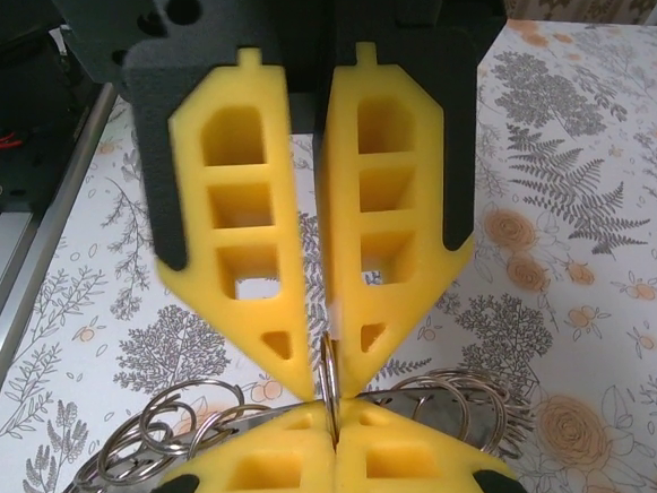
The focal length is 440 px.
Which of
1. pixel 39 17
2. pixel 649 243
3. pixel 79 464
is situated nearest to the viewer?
pixel 79 464

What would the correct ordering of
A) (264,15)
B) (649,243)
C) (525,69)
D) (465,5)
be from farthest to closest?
(525,69) > (649,243) > (465,5) > (264,15)

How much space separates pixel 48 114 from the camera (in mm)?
341

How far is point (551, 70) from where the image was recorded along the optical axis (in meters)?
0.489

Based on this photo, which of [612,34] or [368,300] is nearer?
[368,300]

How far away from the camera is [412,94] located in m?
0.080

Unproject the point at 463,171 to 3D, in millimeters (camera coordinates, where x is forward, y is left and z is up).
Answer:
(83, -25, 14)

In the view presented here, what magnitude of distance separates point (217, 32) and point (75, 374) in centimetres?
23.0

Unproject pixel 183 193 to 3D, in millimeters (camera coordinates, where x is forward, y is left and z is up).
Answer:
(77, 25, 9)

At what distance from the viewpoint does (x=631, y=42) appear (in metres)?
0.548

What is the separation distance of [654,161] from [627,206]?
0.080 meters

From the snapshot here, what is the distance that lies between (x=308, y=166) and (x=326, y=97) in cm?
27.1

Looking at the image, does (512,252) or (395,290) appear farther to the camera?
(512,252)

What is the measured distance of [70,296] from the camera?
0.890ft

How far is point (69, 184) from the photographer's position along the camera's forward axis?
1.087 feet

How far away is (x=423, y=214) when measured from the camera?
3.27 inches

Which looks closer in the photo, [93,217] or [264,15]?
[264,15]

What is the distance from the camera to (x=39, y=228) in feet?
1.000

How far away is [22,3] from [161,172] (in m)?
0.300

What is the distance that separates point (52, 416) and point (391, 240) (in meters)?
0.228

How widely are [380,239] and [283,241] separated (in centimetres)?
1.9

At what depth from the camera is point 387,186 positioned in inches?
3.39

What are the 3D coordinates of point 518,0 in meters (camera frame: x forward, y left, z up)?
(0.630, -0.272, 0.352)
